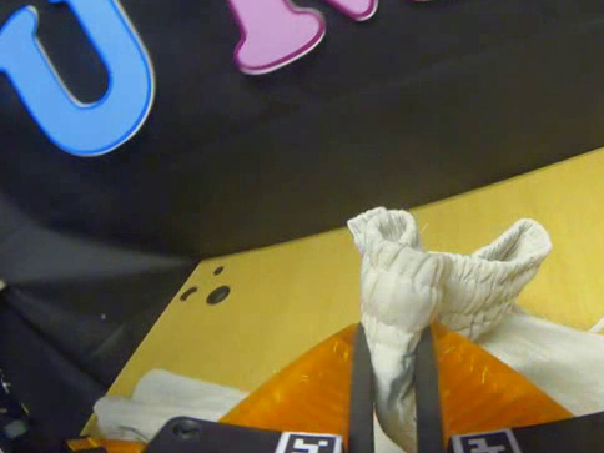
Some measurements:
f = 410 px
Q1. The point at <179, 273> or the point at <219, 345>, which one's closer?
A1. the point at <219, 345>

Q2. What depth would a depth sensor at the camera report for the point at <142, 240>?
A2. 69.4 cm

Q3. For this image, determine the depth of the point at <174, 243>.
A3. 71.4 cm

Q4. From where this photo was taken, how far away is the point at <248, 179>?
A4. 55.1 cm

